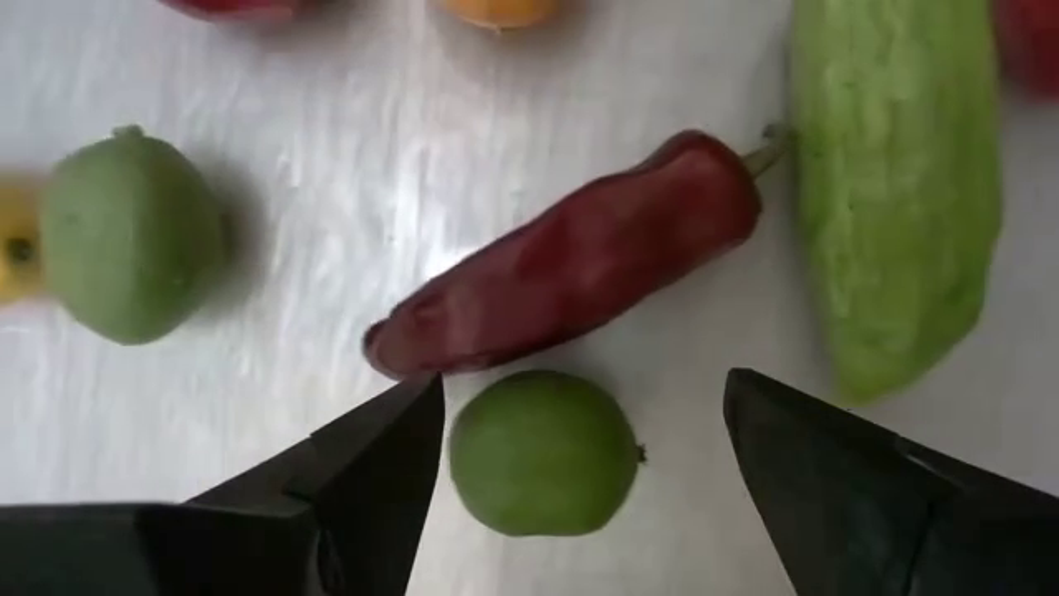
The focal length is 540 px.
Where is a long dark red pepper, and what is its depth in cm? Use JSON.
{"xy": [563, 273], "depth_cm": 14.0}
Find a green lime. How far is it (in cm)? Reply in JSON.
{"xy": [545, 451], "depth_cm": 13.9}
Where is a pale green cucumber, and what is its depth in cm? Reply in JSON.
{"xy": [894, 184], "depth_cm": 12.7}
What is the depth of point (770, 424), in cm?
8.9
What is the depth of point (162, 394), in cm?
18.2
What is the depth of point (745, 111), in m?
0.164
